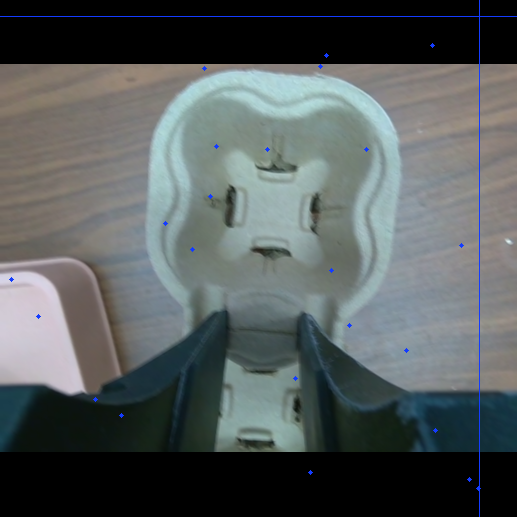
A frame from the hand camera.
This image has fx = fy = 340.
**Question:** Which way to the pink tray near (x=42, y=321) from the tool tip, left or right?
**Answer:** Left.

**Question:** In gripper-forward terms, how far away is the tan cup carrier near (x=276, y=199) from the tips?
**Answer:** About 6.1 cm.

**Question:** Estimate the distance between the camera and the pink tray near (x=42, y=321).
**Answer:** About 22.2 cm.

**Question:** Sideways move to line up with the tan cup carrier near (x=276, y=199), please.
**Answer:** 0.6 cm right.

